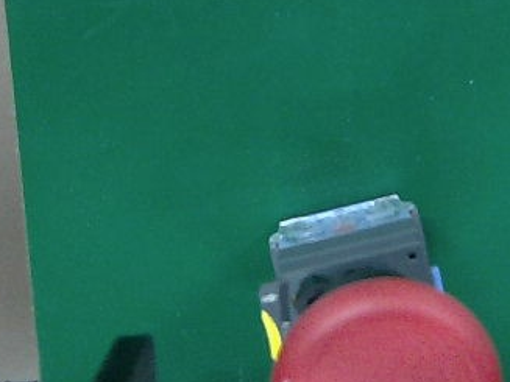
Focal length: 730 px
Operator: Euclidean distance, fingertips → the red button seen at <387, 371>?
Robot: The distance from the fingertips to the red button seen at <387, 371> is 13 mm.
